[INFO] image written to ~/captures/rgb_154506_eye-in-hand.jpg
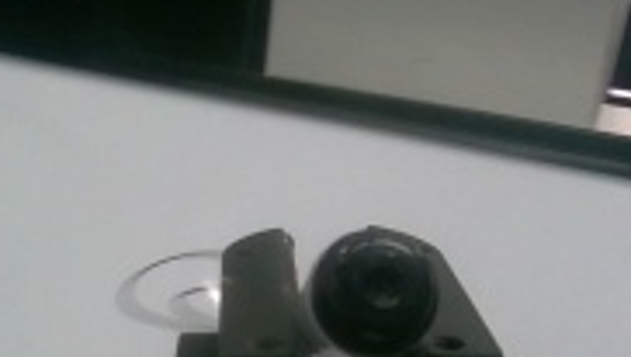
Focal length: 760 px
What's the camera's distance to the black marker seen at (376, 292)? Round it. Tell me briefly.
About 8 centimeters.

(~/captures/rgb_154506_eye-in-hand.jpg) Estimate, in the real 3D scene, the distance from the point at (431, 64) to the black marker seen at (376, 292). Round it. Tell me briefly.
About 151 centimeters apart.

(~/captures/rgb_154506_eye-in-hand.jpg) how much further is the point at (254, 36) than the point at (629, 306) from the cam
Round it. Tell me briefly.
Roughly 150 centimeters.

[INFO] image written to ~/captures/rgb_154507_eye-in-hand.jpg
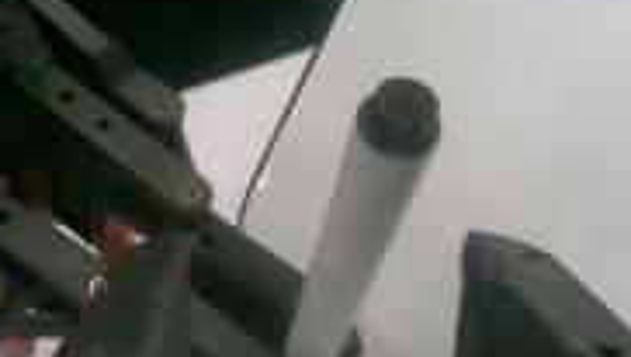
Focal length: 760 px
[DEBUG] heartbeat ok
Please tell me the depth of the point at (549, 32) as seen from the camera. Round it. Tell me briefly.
About 23 centimeters from the camera.

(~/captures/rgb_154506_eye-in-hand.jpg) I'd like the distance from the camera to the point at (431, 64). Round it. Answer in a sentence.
The point at (431, 64) sits about 155 centimeters away.

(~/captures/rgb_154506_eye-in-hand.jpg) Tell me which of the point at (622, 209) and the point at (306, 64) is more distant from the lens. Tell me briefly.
Farther: the point at (306, 64)

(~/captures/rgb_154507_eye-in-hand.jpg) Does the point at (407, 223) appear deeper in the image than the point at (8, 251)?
Yes

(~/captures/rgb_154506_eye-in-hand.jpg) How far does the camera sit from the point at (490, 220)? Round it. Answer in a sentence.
The depth is 19 centimeters.

